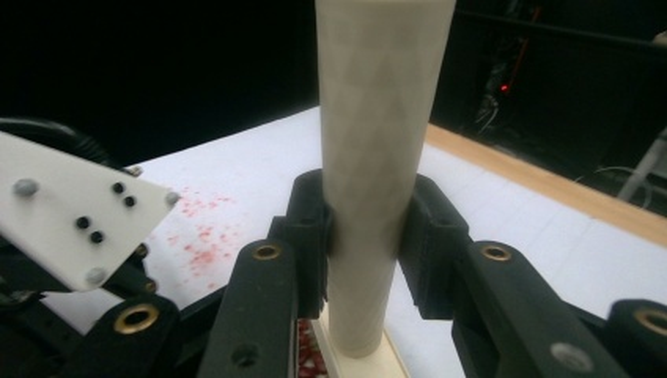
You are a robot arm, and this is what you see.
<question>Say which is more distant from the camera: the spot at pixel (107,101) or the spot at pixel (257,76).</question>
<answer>the spot at pixel (257,76)</answer>
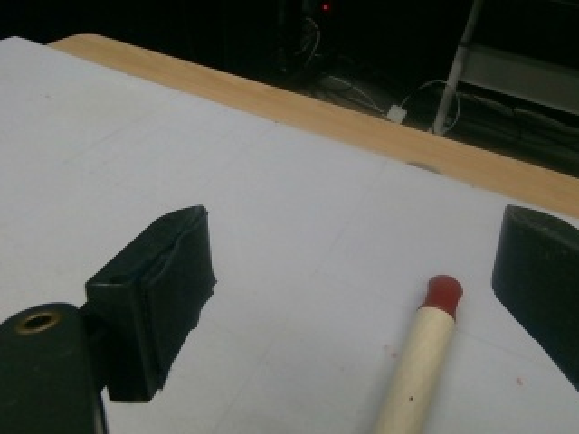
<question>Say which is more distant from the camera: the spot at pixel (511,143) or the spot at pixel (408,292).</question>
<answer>the spot at pixel (511,143)</answer>
